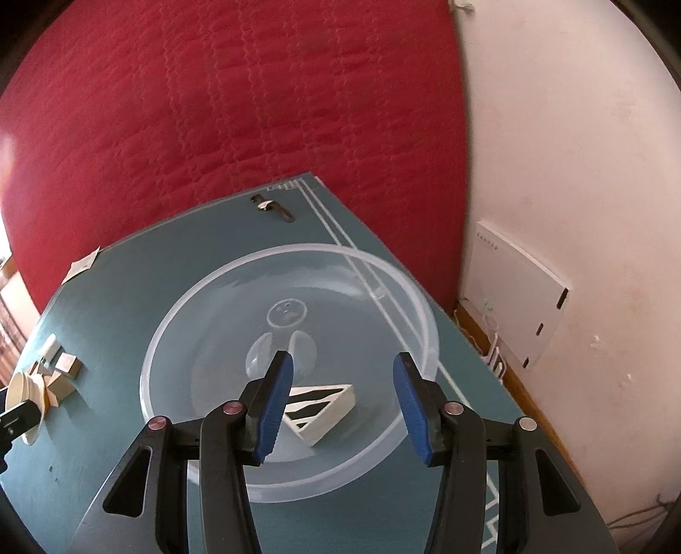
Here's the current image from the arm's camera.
Report the depth value at the surface at (550, 227). Report lengths in meters.
About 0.485 m

Can you tell how far the surface at (502, 235) is from the camera (meters)?
About 0.676 m

How far off is the surface at (553, 191) from whoever took this picture (meters)?
About 0.439 m

